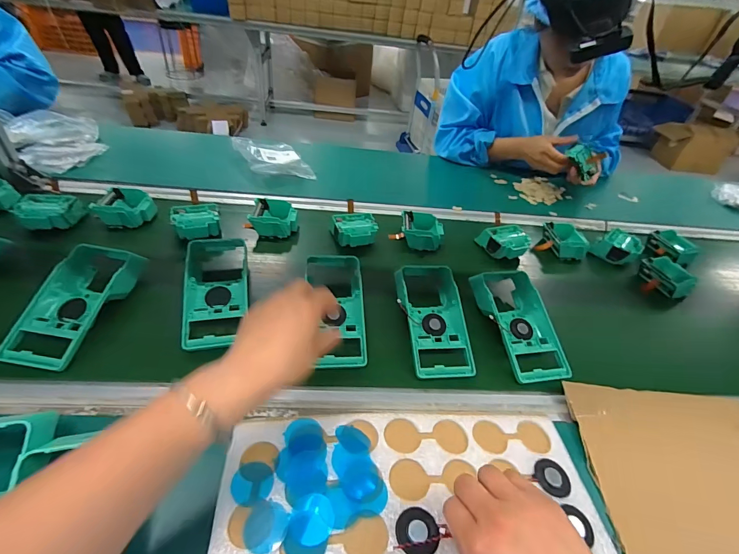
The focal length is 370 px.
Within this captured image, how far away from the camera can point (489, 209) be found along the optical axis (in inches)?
35.26

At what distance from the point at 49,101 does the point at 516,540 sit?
1.43m

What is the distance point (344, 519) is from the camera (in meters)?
0.30

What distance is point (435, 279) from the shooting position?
0.60 metres

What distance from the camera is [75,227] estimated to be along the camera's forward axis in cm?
64.7

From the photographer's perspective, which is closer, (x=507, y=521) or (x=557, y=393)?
(x=507, y=521)

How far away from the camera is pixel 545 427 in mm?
386

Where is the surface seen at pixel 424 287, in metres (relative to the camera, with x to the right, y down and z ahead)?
(0.088, 0.016, 0.586)

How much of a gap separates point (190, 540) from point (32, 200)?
24.61 inches

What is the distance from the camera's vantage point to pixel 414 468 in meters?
0.33

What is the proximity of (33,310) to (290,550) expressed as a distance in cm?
44.1

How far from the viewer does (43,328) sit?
45.3 cm

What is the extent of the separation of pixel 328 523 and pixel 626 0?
94.9 centimetres

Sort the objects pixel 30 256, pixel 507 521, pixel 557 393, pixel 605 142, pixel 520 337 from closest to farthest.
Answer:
pixel 507 521
pixel 557 393
pixel 520 337
pixel 30 256
pixel 605 142

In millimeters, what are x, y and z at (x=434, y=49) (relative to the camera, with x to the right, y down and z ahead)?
(378, -1320, 2132)

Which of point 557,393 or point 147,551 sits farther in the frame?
point 557,393

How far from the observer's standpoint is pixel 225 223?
2.246 ft

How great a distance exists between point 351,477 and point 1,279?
0.65m

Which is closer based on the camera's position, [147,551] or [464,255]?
[147,551]

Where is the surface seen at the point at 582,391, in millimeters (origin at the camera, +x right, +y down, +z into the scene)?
(270, 145, 466)

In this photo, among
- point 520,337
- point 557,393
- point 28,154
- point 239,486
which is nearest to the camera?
point 239,486

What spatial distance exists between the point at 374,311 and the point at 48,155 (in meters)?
0.80

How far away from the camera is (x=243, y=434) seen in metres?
0.34
